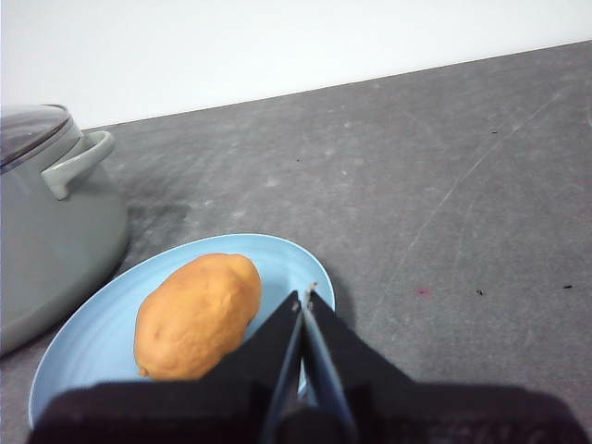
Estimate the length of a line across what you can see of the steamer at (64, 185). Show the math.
Real span ≈ 17.9 cm
Opposite edges: (64, 107), (64, 317)
Span in pixels = 317 − 107 = 210 px
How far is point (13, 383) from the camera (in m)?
0.303
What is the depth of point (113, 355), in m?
0.297
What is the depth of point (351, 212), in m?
0.391
